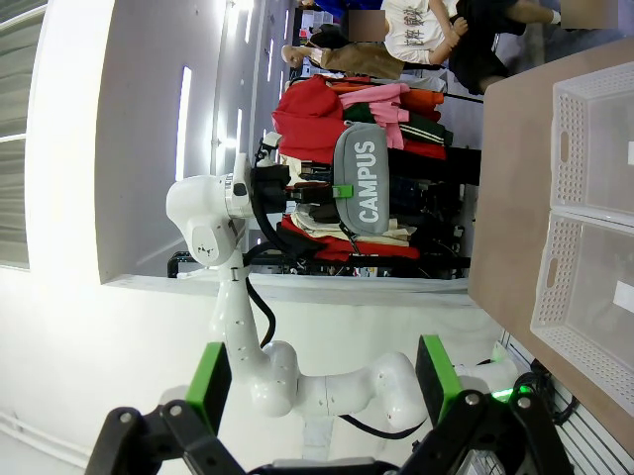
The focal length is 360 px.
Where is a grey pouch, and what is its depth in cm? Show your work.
Location: (360, 160)
Opposite edges: (361, 123), (361, 235)
Size in the image = 235 - 123 = 112 px
Actual size ~ 20.4 cm
Depth = focal length * actual size / size in the image = 360 * 20.4 / 112 = 65.6 cm
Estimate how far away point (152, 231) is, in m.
2.571
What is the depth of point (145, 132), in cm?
225.9
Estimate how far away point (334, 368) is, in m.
1.938
